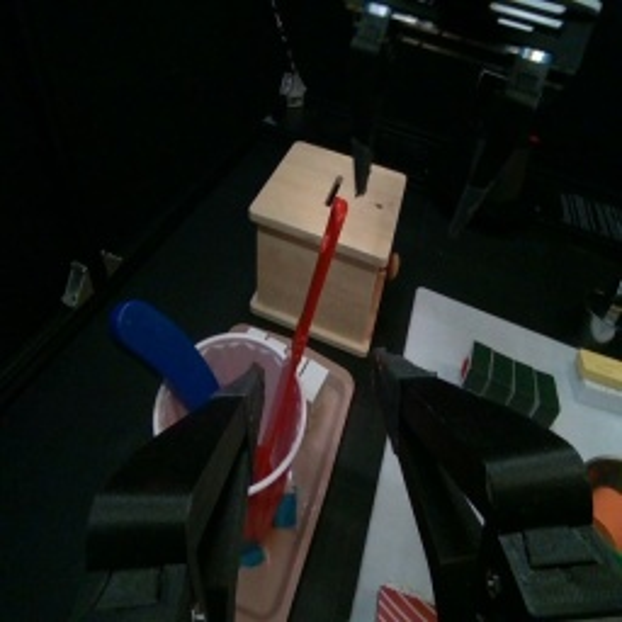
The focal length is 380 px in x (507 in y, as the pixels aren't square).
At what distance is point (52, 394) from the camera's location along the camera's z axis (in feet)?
1.194

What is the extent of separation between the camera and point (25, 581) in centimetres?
27.6

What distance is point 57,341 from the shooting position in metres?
0.390

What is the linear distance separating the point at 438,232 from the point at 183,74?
406mm

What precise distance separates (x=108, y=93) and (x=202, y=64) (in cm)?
18.0

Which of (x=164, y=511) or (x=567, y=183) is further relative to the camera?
(x=567, y=183)

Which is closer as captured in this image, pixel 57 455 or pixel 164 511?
pixel 164 511

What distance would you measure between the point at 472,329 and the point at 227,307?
0.299 meters

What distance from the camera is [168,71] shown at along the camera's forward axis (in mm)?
487

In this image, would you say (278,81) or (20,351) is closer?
(20,351)

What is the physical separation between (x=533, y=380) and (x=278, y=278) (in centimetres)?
27.7

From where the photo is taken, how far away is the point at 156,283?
1.528 ft

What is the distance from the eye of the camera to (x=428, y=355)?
17.07 inches

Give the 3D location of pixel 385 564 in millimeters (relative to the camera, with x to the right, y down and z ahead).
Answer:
(58, 150, 303)

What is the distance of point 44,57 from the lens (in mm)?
335

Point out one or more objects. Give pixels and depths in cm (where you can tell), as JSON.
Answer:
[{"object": "red spatula", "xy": [314, 300]}, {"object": "blue utensil", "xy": [159, 341]}, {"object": "wooden box", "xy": [363, 234], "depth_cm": 39.2}, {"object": "green striped sushi roll", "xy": [511, 377], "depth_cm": 37.6}, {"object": "pink utensil cup", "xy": [232, 363], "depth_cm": 29.4}]

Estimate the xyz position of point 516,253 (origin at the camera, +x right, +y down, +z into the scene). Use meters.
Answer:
(0.309, -0.069, 0.575)

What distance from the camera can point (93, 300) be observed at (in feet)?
1.396
